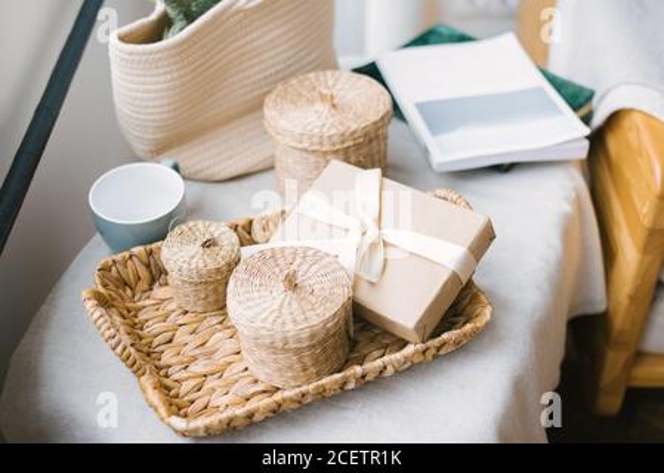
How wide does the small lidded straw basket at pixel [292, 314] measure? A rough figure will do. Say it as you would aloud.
Thirteen centimetres.
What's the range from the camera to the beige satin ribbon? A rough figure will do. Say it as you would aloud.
One hundred sixteen centimetres.
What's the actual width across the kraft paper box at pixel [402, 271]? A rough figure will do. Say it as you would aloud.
Seventeen centimetres.
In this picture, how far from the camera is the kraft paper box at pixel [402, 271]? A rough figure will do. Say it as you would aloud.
One hundred thirteen centimetres.
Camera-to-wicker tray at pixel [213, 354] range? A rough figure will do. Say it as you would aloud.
One hundred sixteen centimetres.
